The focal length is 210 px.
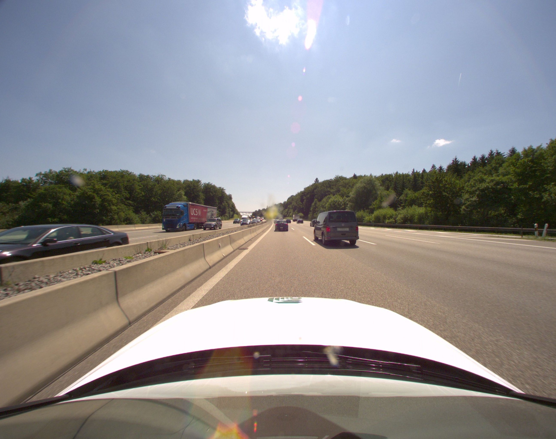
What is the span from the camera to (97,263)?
482 cm

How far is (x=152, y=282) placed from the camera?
151 inches

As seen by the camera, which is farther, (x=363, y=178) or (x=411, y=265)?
(x=363, y=178)

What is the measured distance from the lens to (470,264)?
657 cm

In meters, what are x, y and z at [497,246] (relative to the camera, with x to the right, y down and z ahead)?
(10.95, 1.43, 10.56)

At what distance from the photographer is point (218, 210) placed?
145 feet

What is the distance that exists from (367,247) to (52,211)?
86.4m

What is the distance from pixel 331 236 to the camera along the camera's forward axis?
1019 centimetres

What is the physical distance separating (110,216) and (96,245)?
82.8 metres

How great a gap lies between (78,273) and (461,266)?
31.5ft

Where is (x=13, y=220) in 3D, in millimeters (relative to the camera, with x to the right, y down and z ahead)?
(-81692, 799, 63259)

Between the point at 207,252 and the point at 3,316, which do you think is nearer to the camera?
the point at 3,316

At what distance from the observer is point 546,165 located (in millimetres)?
23141

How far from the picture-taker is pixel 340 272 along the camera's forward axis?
5876mm

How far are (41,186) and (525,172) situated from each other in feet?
412

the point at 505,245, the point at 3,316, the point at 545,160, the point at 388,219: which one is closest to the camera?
the point at 3,316

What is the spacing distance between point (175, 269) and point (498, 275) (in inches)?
315

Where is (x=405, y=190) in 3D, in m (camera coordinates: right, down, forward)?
(43.53, -9.56, 73.27)

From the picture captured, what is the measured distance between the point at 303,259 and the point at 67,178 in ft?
323

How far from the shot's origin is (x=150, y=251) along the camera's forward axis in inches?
268

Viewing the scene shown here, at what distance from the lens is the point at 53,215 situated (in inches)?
2491

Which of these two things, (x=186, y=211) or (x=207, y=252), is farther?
(x=186, y=211)

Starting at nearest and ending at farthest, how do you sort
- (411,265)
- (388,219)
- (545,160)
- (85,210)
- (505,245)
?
(411,265) → (505,245) → (545,160) → (388,219) → (85,210)
